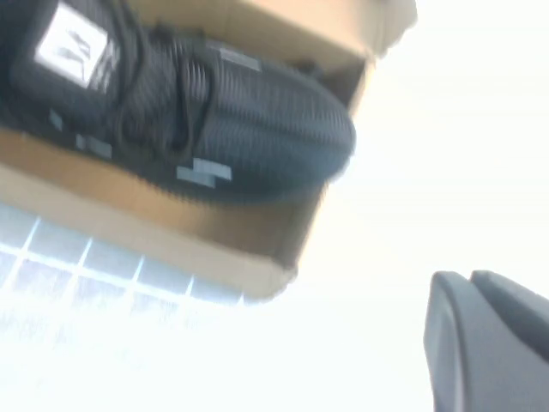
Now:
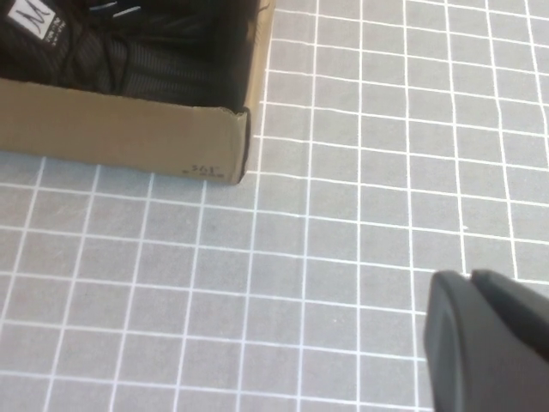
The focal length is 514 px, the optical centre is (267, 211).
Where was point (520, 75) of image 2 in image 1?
out of view
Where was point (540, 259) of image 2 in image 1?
out of view
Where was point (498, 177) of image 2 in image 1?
hidden
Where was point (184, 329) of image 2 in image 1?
out of view
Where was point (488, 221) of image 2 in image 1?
hidden
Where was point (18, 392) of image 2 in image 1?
out of view
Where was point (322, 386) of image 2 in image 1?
out of view
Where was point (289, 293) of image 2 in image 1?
out of view
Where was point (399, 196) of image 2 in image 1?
hidden
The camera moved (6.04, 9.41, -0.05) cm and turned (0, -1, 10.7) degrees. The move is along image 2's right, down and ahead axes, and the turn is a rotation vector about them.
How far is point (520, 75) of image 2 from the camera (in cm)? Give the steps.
Match in image 1: out of view, so can't triangulate
Depth: about 56.2 cm
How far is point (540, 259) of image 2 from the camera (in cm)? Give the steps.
Match in image 1: out of view, so can't triangulate
Depth: about 48.0 cm
